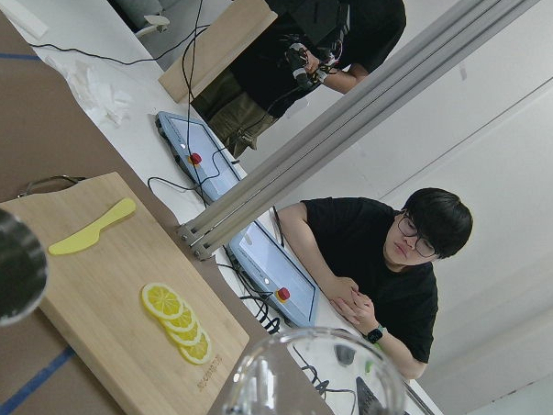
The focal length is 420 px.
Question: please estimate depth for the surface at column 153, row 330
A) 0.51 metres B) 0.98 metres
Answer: A)

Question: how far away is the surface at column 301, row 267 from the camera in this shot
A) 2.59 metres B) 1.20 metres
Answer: B)

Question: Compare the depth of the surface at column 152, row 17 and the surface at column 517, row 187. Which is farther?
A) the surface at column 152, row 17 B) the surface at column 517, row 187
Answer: B)

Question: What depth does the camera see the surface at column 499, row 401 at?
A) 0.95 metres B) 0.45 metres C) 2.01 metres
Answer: C)

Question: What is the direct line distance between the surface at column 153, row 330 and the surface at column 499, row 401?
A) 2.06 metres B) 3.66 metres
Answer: A)

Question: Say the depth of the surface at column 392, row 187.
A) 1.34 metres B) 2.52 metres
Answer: B)

